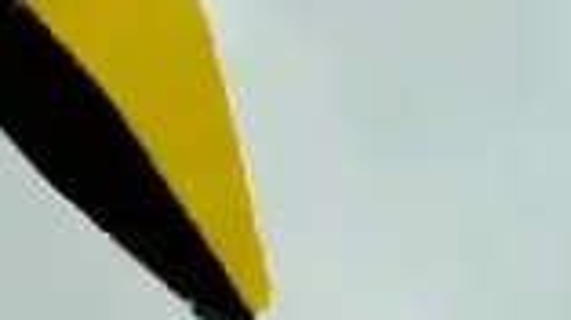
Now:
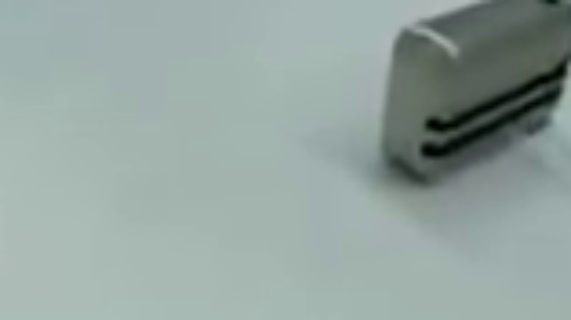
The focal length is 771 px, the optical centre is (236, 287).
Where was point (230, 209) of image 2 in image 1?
out of view
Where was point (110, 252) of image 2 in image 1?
out of view
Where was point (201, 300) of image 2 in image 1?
out of view
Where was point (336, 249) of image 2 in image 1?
out of view
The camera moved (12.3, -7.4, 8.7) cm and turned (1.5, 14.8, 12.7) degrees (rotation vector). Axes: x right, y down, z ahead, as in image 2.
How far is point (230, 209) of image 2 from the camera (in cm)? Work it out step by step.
Same point in image 1: out of view, so can't triangulate
Depth ~ 30.4 cm
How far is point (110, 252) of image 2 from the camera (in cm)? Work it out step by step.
Same point in image 1: out of view, so can't triangulate
Depth ~ 28.1 cm
